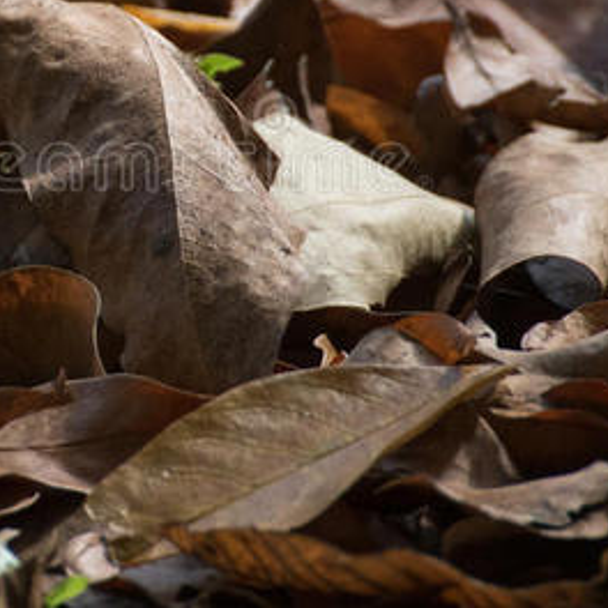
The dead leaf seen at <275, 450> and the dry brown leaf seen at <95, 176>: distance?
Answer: Approximately 2.7 inches
